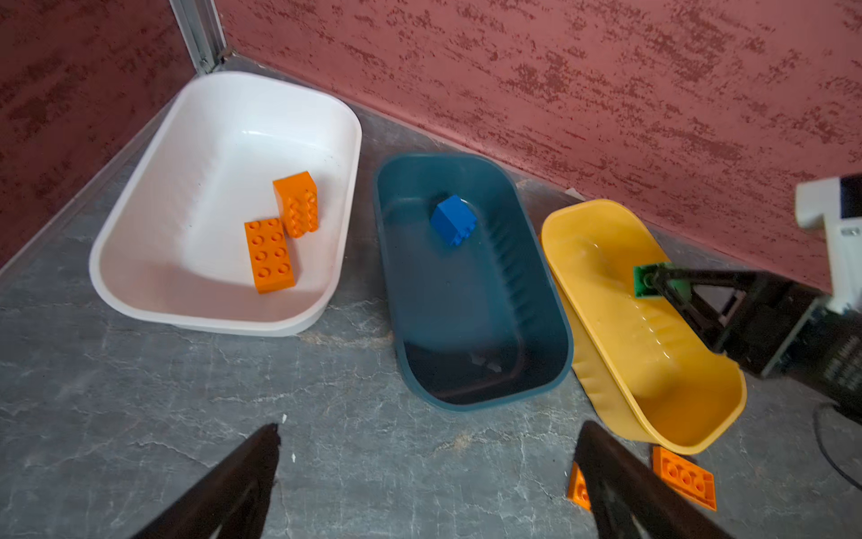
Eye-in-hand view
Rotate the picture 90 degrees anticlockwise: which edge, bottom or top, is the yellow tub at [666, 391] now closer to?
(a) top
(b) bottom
(a)
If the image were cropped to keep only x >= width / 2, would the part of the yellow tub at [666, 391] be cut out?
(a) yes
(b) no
(b)
